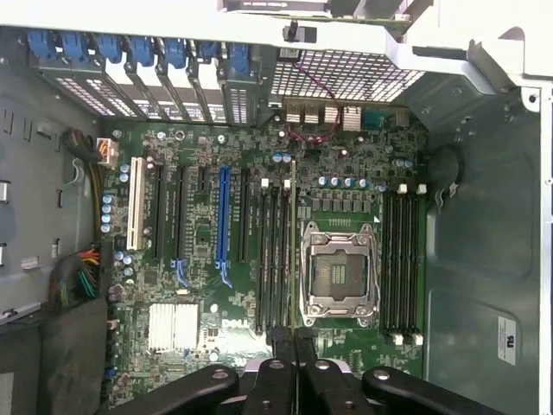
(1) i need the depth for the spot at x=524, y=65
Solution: 8.1 in.
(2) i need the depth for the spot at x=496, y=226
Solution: 9.7 in.
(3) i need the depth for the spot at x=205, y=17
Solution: 7.4 in.
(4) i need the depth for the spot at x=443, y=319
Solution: 12.4 in.
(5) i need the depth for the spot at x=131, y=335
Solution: 12.7 in.
